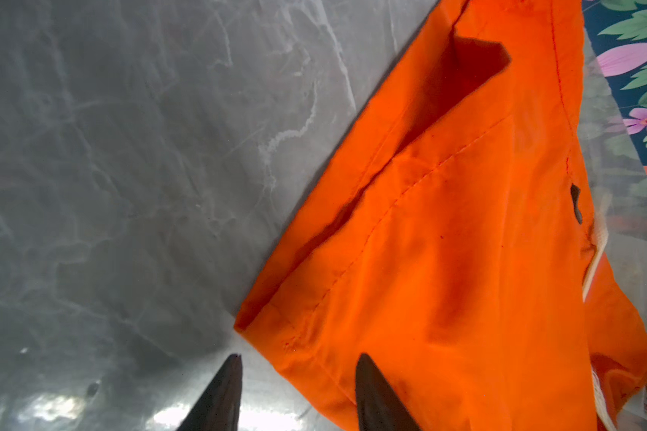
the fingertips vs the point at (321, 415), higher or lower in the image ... higher
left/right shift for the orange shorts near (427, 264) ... right by 7.2 centimetres
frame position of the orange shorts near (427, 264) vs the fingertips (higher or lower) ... higher
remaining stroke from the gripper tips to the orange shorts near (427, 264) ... 5.4 centimetres
